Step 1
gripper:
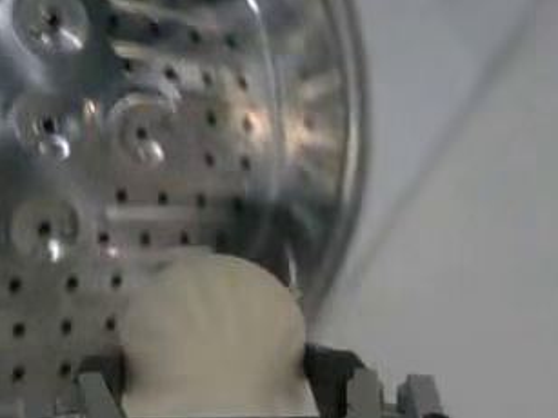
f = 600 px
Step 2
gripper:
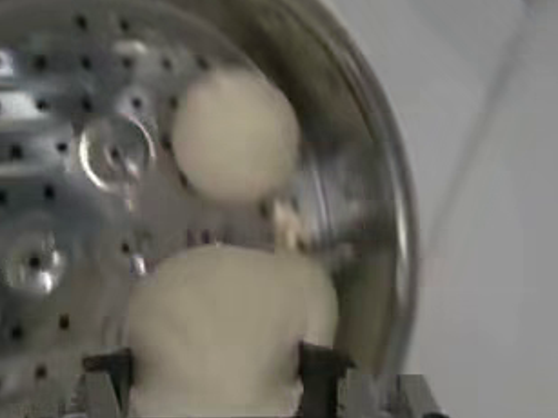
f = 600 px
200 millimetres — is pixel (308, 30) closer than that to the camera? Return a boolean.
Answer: false
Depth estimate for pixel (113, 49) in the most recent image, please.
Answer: 325 millimetres
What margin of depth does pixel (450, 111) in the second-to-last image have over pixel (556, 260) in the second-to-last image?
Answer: 205 millimetres
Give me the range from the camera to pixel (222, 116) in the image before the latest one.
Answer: 363 millimetres
